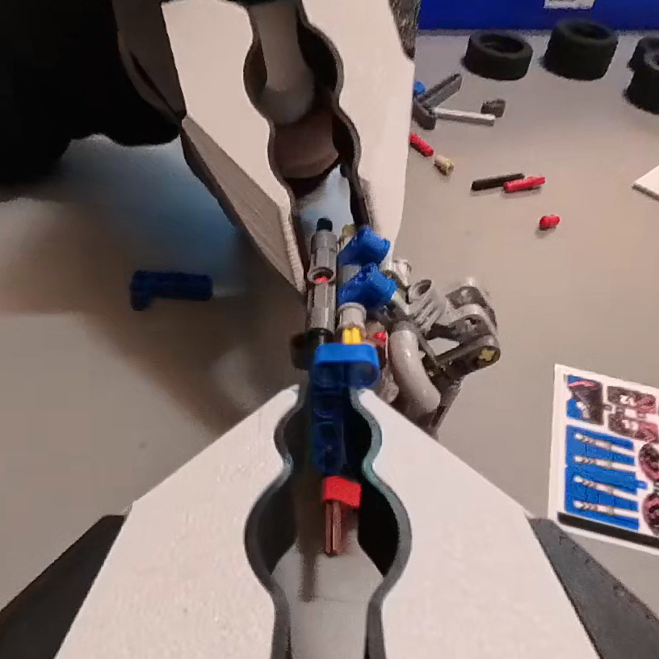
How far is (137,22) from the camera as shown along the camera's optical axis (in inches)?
8.47

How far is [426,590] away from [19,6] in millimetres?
281

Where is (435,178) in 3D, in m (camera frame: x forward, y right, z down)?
(0.361, 0.055, -0.073)

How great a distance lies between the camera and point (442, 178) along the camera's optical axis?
36.1cm

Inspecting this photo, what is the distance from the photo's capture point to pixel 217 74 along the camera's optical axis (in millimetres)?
205

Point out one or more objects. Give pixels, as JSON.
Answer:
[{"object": "blue beam", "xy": [331, 413]}]

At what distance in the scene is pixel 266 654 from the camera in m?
0.068

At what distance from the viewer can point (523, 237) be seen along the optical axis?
12.87 inches

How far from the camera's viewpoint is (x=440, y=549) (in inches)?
3.33

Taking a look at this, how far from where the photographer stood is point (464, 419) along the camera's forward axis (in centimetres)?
23.5

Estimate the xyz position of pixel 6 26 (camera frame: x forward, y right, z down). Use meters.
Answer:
(0.276, -0.124, -0.111)

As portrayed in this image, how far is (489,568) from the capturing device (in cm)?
8.1
